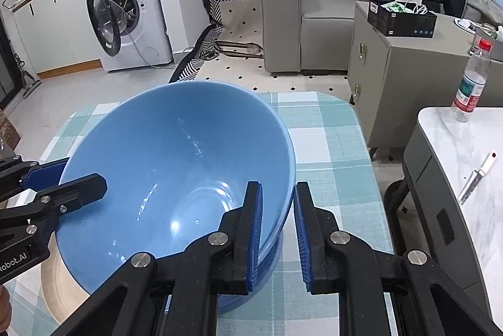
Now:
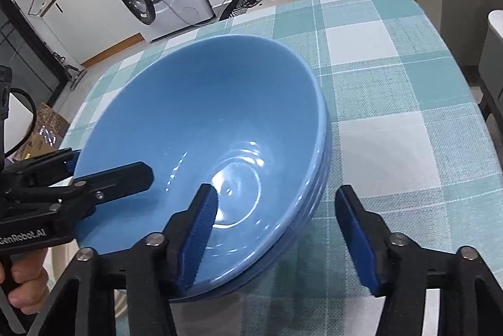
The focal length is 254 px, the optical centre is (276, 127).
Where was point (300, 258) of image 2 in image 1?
[254, 296]
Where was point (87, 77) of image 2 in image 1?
[40, 89]
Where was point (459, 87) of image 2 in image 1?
[371, 190]
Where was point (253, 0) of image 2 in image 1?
[211, 53]
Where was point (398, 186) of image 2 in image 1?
hidden
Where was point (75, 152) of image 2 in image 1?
moved
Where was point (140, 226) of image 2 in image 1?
hidden
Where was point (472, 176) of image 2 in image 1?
hidden
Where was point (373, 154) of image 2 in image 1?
hidden
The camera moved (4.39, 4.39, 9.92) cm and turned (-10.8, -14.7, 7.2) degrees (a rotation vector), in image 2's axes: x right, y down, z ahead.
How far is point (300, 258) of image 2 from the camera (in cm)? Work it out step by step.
In image 1: (254, 296)
Lens distortion: too large to triangulate
Estimated depth: about 16.4 cm
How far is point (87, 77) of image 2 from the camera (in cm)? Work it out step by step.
In image 1: (40, 89)
Lens distortion: too large to triangulate
Estimated depth: about 197.2 cm
